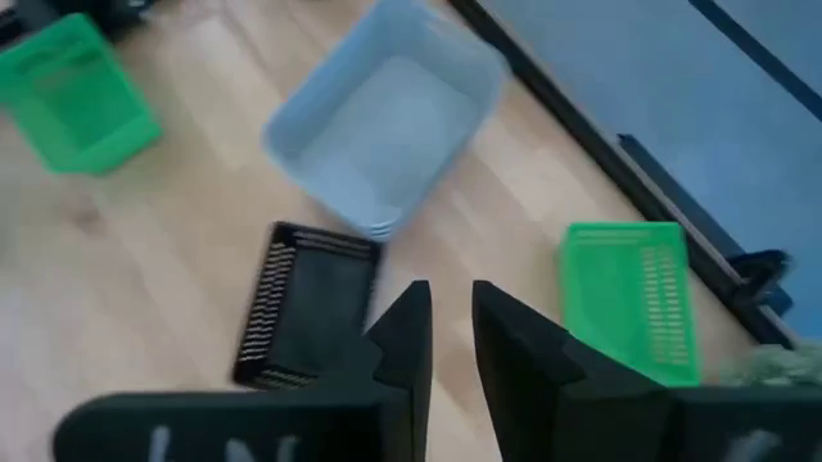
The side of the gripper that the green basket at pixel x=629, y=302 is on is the right.
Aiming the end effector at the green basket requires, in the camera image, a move down.
